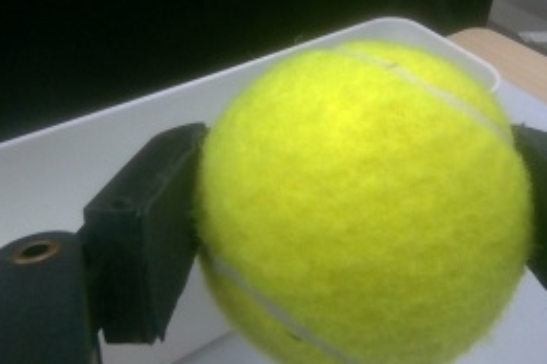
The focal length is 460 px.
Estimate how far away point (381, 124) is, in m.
0.070
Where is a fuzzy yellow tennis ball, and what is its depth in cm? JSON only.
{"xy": [362, 210], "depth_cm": 6.7}
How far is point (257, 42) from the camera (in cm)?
128.8
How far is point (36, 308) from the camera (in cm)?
4.8
